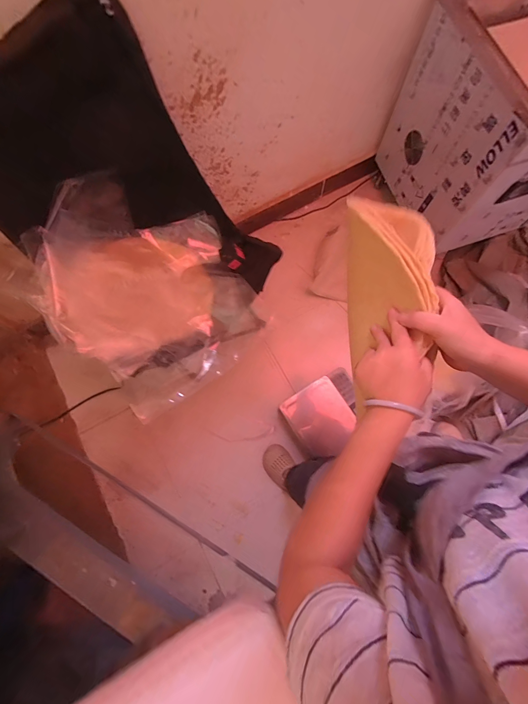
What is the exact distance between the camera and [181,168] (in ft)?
2.747

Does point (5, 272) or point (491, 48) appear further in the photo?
point (5, 272)

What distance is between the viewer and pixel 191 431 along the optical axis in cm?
122.9

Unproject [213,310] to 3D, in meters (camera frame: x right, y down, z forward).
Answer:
(-0.161, -0.133, 0.962)

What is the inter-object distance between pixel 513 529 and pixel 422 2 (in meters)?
1.386

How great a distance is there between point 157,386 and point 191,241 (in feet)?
1.602

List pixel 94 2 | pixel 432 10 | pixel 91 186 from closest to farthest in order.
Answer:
1. pixel 94 2
2. pixel 91 186
3. pixel 432 10

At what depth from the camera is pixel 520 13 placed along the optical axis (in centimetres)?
91.5

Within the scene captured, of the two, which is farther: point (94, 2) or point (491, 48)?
point (491, 48)

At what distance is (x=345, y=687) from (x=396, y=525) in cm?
30.9

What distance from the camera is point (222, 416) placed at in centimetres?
124.2

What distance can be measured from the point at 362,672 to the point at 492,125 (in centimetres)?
121.6

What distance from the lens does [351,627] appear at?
0.210 m

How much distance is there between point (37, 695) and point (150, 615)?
57.6 cm

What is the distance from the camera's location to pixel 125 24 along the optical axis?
0.614m

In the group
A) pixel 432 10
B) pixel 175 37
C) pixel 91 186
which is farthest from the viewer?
pixel 432 10

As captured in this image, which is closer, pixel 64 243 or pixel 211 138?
pixel 64 243

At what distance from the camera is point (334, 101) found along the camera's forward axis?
1091 mm

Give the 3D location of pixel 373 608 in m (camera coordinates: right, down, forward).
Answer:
(0.079, 0.186, 0.220)

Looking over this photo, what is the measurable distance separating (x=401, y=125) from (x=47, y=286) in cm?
136.4

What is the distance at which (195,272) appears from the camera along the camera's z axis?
100.5cm

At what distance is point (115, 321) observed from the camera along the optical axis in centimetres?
84.3

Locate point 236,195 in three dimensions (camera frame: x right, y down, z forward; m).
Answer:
(-0.113, -0.635, 1.224)
